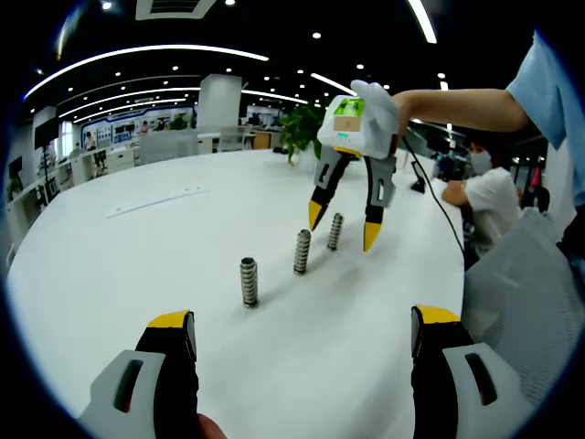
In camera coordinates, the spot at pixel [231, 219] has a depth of 13in.
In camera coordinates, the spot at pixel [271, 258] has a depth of 10in.
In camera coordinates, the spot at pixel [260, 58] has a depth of 136in.
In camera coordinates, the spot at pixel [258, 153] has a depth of 43in.
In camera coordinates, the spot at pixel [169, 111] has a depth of 173in.
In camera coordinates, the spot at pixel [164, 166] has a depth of 27in.
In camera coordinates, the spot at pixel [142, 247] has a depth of 9in.
